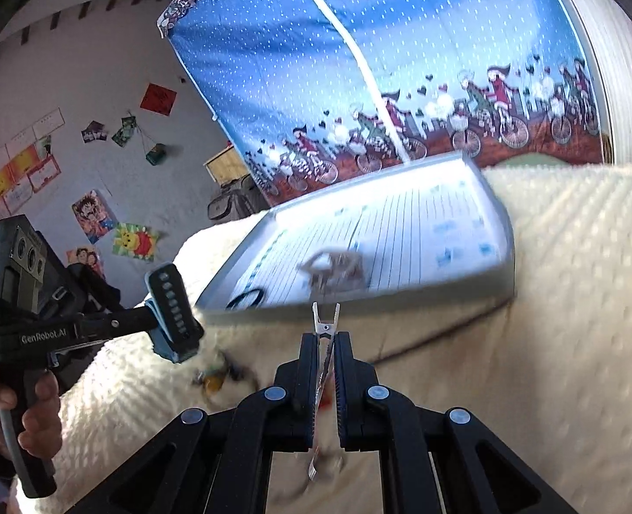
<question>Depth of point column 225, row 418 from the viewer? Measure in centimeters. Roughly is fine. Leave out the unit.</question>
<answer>7</answer>
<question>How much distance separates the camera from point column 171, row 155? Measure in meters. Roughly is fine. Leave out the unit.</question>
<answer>2.07</answer>
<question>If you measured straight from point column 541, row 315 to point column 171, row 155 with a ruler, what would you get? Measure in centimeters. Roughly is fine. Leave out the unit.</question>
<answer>263</answer>
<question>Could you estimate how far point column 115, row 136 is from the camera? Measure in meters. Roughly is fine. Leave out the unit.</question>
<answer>1.63</answer>
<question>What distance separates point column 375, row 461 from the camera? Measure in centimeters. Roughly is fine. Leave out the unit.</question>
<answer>12</answer>
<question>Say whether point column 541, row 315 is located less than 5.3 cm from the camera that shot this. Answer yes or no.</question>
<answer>no</answer>
